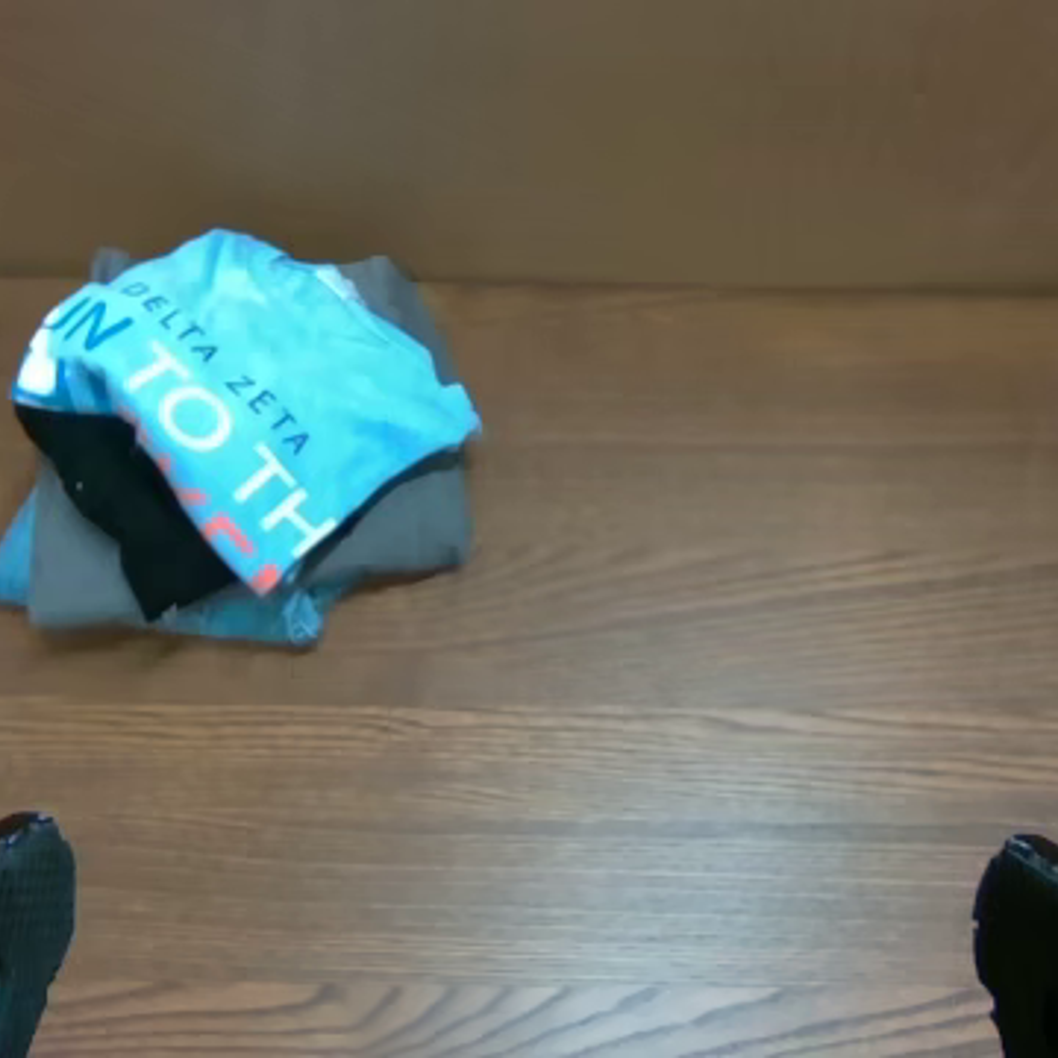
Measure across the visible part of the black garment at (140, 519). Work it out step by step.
Physical span ~ 13.0 cm
Edges: (74, 415), (193, 601)
Span in the image = sqrt((193 - 74)**2 + (601 - 415)**2) = 221 px
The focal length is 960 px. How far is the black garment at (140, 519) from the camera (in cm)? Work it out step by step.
Distance = focal length * physical span / span in the image = 960 * 13.0 / 221 = 56.5 cm
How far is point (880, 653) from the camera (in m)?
0.633
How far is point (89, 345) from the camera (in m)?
0.537
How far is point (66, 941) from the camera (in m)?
0.095
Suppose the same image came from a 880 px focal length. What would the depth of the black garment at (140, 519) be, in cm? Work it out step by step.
Distance = focal length * physical span / span in the image = 880 * 13.0 / 221 = 51.8 cm
